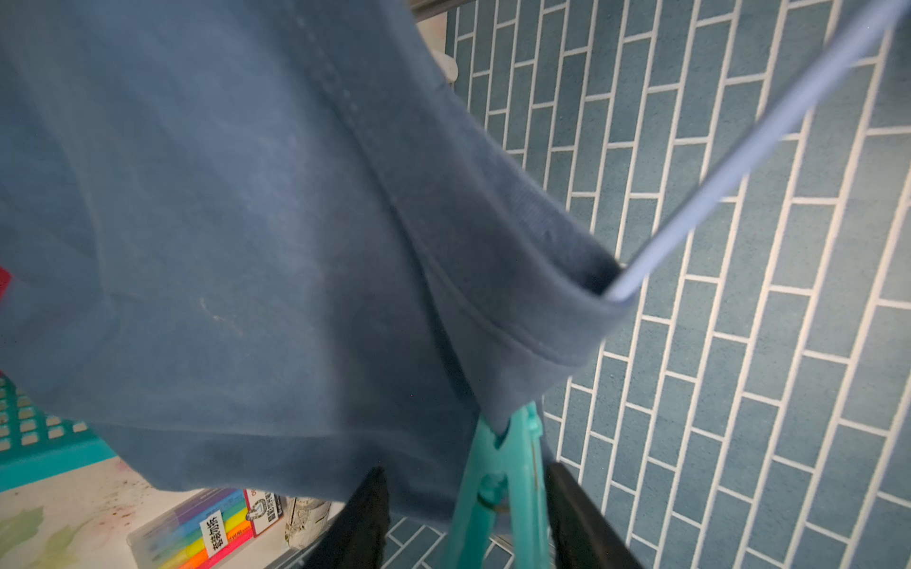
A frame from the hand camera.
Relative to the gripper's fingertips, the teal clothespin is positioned 11 mm to the right, 11 mm up and 6 mm back.
